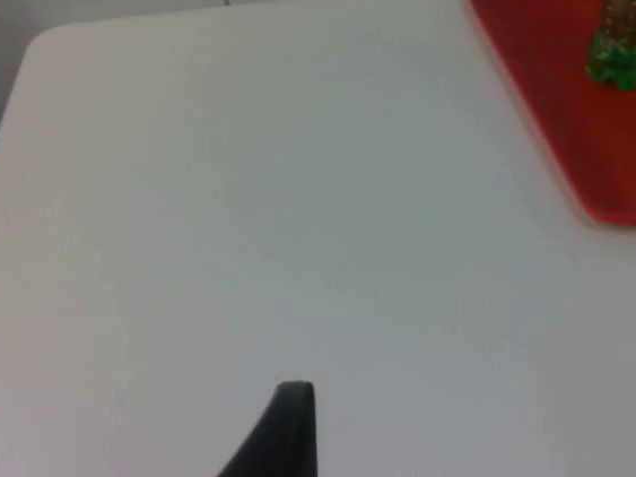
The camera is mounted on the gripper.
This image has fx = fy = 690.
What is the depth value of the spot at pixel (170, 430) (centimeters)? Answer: Somewhere near 44 cm.
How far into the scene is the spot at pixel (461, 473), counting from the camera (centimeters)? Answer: Somewhere near 40 cm.
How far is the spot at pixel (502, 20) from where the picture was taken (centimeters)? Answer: Roughly 68 cm from the viewpoint.
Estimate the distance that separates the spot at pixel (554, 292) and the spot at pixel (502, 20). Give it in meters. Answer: About 0.32 m.
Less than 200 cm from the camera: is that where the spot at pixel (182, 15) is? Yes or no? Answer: yes
